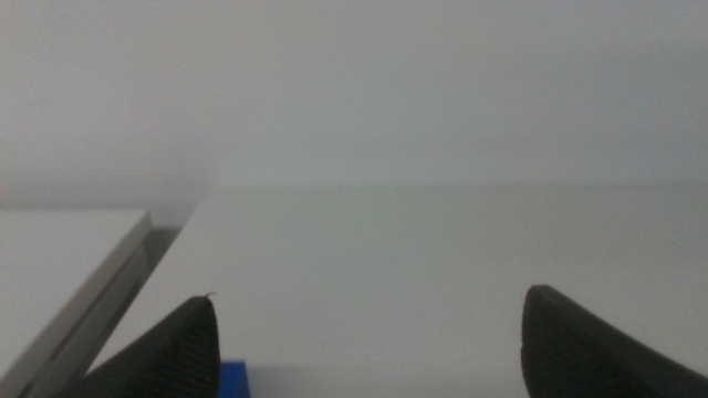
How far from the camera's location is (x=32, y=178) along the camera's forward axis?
2.160 feet

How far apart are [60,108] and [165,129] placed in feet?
0.418

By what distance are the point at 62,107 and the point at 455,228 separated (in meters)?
0.492

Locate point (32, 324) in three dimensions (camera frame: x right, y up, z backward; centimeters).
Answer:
(-26.4, -10.3, -41.4)

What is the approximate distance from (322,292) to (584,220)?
0.311 metres

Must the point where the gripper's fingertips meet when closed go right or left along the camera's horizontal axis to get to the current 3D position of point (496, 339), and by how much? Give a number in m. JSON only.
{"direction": "right", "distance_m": 0.108}

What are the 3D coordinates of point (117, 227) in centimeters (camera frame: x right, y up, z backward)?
(-26.6, -3.1, -56.8)

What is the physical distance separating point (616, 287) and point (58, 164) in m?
0.658

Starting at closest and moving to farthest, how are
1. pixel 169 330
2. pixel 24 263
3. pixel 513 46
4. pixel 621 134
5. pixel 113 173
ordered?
pixel 169 330
pixel 24 263
pixel 513 46
pixel 621 134
pixel 113 173

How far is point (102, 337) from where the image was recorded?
49.0 centimetres

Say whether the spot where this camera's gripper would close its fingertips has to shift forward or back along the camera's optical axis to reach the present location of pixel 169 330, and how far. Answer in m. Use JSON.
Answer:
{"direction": "back", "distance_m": 0.022}

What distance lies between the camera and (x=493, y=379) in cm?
35.9

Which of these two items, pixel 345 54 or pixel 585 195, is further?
pixel 585 195

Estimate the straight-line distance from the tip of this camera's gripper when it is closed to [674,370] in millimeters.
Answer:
62

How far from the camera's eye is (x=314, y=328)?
411 mm

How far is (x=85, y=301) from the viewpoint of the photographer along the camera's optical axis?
0.466m

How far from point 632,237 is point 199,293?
43.9 centimetres

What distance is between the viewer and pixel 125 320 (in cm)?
42.5

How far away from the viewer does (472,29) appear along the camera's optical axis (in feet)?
1.831

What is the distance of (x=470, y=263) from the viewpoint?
0.488 metres

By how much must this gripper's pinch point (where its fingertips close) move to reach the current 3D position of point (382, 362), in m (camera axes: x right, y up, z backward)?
(0.018, -0.091, -0.257)

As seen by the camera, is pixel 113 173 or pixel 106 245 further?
pixel 113 173

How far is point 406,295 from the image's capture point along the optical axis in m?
0.446

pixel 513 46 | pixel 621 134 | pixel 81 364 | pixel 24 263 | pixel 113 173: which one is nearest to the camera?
pixel 81 364

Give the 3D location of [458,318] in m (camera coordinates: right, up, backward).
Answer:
(0.088, -0.100, -0.418)

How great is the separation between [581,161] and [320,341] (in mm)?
414

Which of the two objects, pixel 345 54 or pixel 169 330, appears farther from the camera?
pixel 345 54
